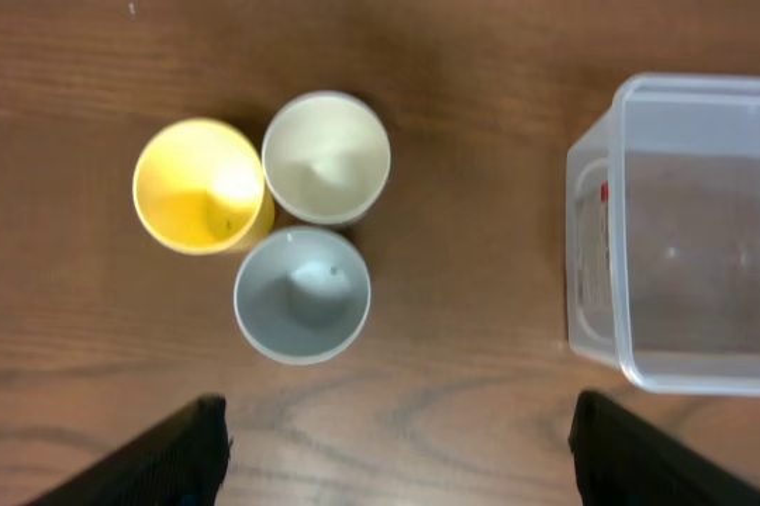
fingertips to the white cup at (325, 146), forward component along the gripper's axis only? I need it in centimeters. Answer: 25 cm.
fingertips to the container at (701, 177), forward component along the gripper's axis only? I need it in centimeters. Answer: 29 cm.
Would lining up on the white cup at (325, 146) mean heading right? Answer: Nope.
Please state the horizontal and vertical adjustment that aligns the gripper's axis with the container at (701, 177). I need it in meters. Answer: 0.25 m right; 0.03 m down.
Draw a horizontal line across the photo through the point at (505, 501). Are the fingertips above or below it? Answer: Above.
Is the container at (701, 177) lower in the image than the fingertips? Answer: Nope.
